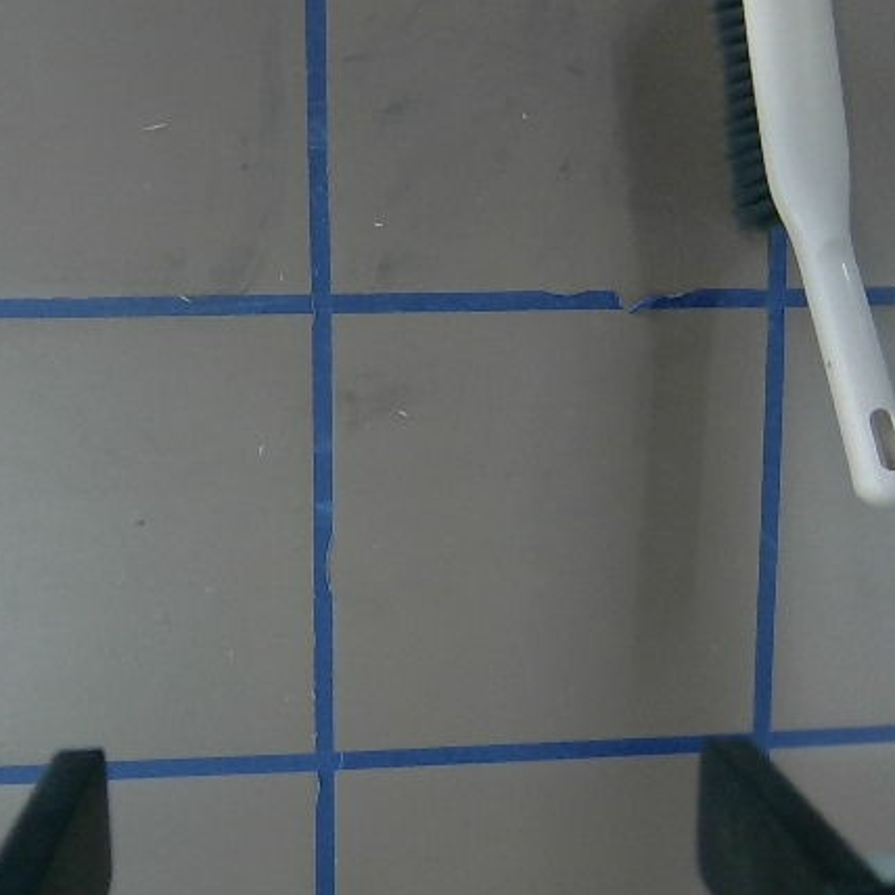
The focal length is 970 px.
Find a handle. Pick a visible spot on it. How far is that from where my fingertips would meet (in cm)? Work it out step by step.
Where the fingertips would meet: at (398, 766), depth ≈ 16.0 cm
Handle: at (877, 450), depth ≈ 42.7 cm
Ahead = object depth - fingertip depth = 42.7 - 16.0 = 26.7 cm
Right of the fingertips ≈ 23.1 cm
Down from the fingertips ≈ -4.3 cm
Distance = √(ahead² + right² + down²) = √(26.7² + 23.1² + (-4.3)²) = 35.6 cm
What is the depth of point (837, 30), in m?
0.491
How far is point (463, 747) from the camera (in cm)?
51.7
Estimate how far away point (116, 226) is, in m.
0.477
